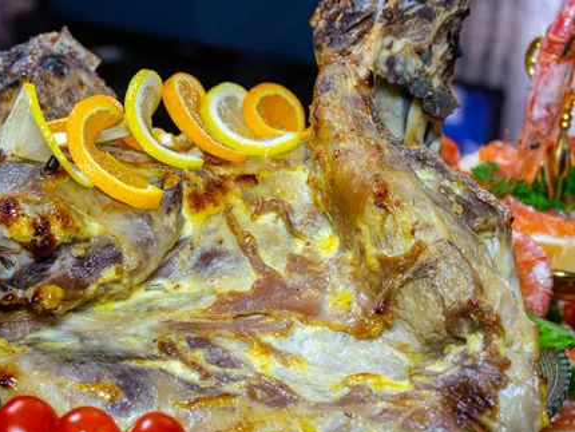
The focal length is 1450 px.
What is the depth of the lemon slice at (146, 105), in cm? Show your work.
Edge pixels: (140, 70), (191, 168)
Physical span ≈ 5.6 cm
Span in pixels = sqrt((191 - 140)^2 + (168 - 70)^2) = 110 px
Distance from the camera = focal length * physical span / span in pixels = 1450 * 5.6 / 110 = 73.8 cm
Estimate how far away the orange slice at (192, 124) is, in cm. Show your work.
Edge pixels: (177, 73), (233, 163)
Physical span ≈ 5.6 cm
Span in pixels = sqrt((233 - 177)^2 + (163 - 73)^2) = 106 px
Distance from the camera = focal length * physical span / span in pixels = 1450 * 5.6 / 106 = 76.6 cm
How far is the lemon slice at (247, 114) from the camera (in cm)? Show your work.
Edge pixels: (200, 116), (305, 116)
Physical span ≈ 5.6 cm
Span in pixels = 305 - 200 = 105 px
Distance from the camera = focal length * physical span / span in pixels = 1450 * 5.6 / 105 = 77.3 cm
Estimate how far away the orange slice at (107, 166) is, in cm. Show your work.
Edge pixels: (93, 96), (148, 210)
Physical span ≈ 6.1 cm
Span in pixels = sqrt((148 - 93)^2 + (210 - 96)^2) = 127 px
Distance from the camera = focal length * physical span / span in pixels = 1450 * 6.1 / 127 = 69.6 cm
